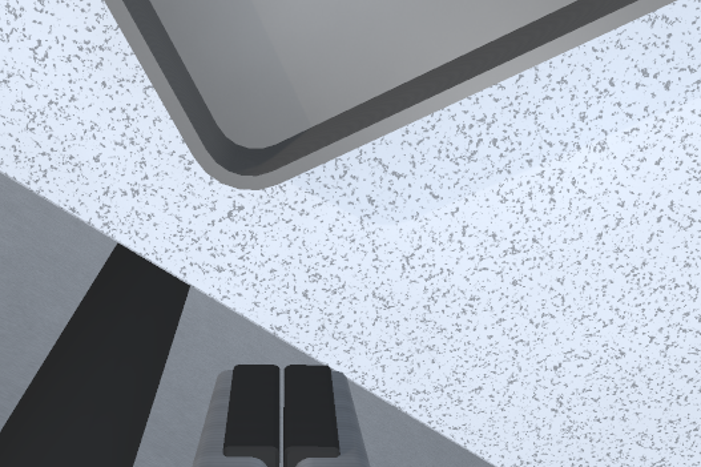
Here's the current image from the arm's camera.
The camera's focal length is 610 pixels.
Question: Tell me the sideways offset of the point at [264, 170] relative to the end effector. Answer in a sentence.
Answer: Laterally, the point at [264, 170] lies away from the gripper tips by 0.7 centimeters left.

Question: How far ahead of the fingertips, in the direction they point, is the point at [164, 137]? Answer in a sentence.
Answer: Ignoring sideways offset, the point at [164, 137] is ahead of the fingertips along the approach axis by 14.6 centimeters.

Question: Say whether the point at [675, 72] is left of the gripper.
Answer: no

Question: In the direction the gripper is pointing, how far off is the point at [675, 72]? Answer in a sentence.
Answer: In the pointing direction, the distance still to close between the jaws and the point at [675, 72] is 14.3 centimeters.

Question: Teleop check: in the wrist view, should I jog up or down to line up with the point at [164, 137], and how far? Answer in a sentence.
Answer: In the wrist view, the vertical jog that puts the tool tip in line with the point at [164, 137] is 1.2 centimeters up.

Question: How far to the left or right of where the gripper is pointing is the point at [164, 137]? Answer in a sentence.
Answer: The off-center distance of the point at [164, 137] from the gripper centerline is 4.6 centimeters left.

